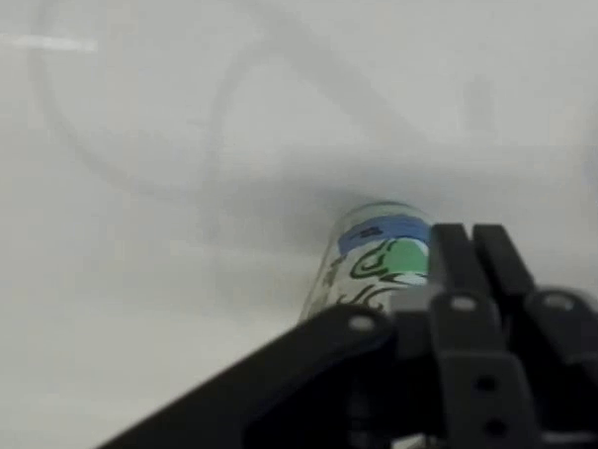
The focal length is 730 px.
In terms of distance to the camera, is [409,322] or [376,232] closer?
[409,322]

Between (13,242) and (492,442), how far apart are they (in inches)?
13.69

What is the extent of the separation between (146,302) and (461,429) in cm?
32.5

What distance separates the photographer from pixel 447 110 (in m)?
0.31

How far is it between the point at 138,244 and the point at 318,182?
0.336ft

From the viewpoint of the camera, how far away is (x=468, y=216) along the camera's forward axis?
337 mm

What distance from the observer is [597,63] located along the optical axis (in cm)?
28.9

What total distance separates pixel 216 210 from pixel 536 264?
157mm

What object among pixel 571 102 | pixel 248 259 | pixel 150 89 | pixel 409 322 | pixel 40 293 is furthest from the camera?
pixel 40 293

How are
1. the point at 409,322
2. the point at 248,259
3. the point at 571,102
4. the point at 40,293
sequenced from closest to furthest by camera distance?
the point at 409,322
the point at 571,102
the point at 248,259
the point at 40,293

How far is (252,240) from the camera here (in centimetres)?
36.4

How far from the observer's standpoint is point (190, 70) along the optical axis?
12.52 inches

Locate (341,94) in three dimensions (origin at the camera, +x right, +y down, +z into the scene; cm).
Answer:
(1.9, -5.7, 31.3)

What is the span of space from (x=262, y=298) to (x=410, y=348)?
26.2 cm

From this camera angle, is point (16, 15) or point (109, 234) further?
point (109, 234)

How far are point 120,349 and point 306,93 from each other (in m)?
0.20

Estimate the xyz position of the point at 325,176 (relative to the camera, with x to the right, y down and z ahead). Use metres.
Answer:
(0.013, -0.022, 0.337)

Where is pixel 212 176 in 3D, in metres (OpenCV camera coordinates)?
(-0.041, -0.023, 0.347)

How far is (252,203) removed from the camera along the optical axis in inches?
13.82

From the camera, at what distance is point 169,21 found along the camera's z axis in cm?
30.7

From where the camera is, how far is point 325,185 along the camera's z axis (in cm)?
33.9

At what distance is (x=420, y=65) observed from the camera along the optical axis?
0.30m

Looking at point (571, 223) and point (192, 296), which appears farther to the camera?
point (192, 296)
